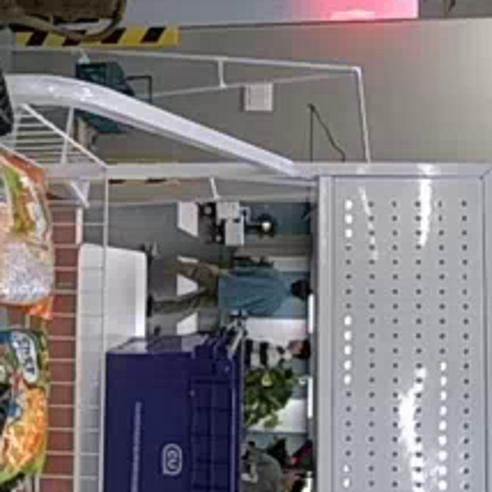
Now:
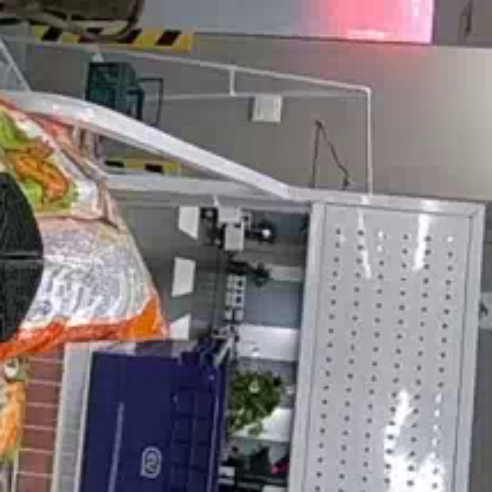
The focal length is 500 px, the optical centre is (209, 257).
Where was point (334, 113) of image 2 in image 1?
[326, 96]
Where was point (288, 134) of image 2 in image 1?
[282, 121]
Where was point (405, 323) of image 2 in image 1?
[424, 292]
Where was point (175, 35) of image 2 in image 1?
[160, 31]
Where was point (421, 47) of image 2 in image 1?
[408, 22]
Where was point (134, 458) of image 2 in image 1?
[155, 456]
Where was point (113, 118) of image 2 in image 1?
[110, 97]
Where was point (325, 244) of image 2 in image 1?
[335, 217]
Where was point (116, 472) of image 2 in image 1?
[138, 472]
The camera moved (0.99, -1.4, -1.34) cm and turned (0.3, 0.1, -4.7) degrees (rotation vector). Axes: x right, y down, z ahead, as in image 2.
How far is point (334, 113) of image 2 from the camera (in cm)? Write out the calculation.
Match in image 1: (326, 96)
Lens distortion: small
With the camera's turn undone = (326, 96) rotated by (-0.3, -0.1, 4.7) degrees = (338, 109)
Shift in x = 338 − 334 = 4 px, too small to triangulate
Depth by eye ≈ 217.1 cm
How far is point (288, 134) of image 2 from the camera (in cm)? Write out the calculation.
Match in image 1: (282, 121)
Lens distortion: small
With the camera's turn undone = (282, 121) rotated by (-0.3, -0.1, 4.7) degrees = (292, 130)
Shift in x = 292 − 288 = 4 px, too small to triangulate
Depth by eye ≈ 219.5 cm
